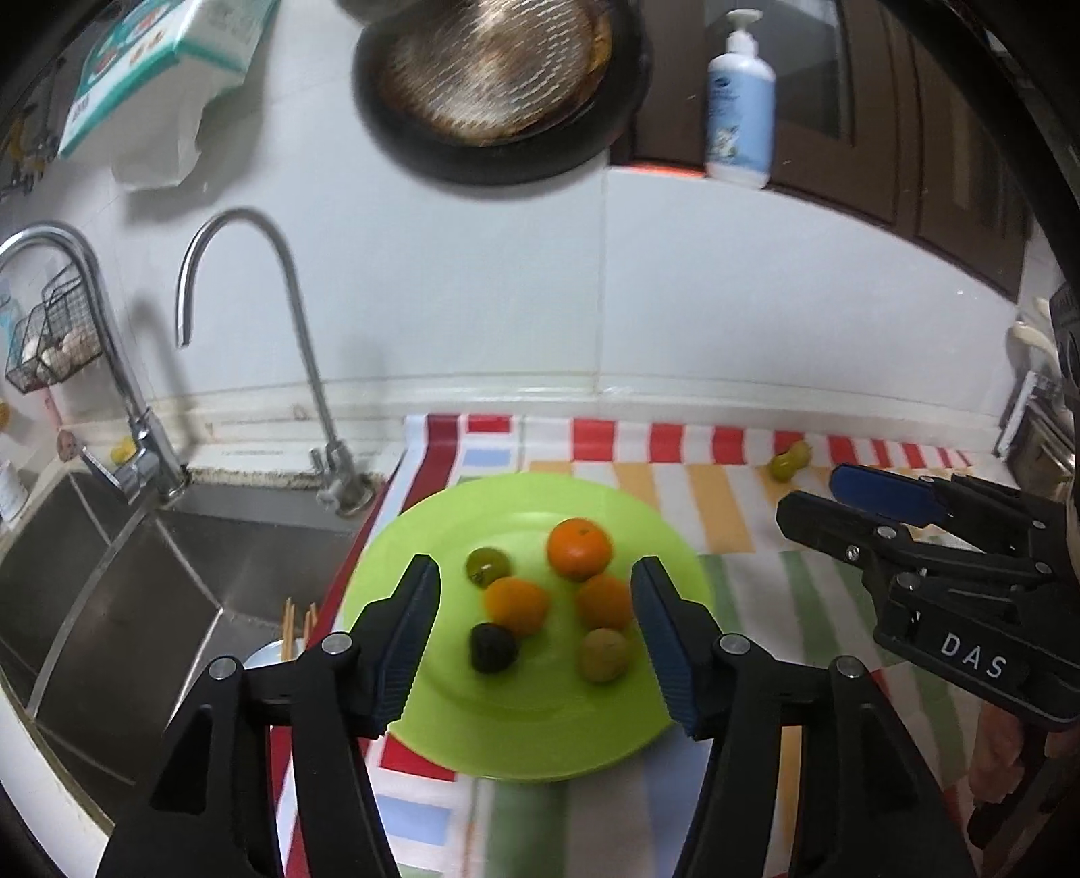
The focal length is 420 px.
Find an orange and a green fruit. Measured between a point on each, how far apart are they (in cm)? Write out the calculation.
Orange: at (579, 547), depth ≈ 24.5 cm
Green fruit: at (485, 565), depth ≈ 24.3 cm
Offset across the image ≈ 5.7 cm
Depth offset = 24.5 − 24.3 = 0.2 cm
Distance = √(offset across the image² + depth offset²) = √(5.7² + 0.2²) = 5.7 cm
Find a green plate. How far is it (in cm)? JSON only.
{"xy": [534, 720], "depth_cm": 18.0}
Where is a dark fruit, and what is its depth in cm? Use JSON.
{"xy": [493, 648], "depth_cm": 19.8}
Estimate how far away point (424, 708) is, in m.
0.179
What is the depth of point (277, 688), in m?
0.062
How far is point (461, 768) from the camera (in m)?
0.149
